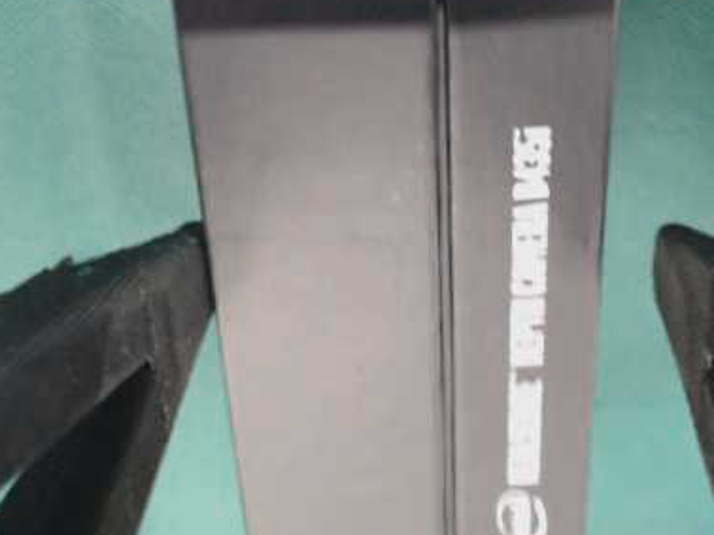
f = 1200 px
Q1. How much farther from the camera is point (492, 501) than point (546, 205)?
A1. About 2.7 cm

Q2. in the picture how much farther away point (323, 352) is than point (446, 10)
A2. About 2.7 cm

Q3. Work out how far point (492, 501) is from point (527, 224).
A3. About 4.7 cm

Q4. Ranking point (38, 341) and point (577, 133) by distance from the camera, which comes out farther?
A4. Point (577, 133)

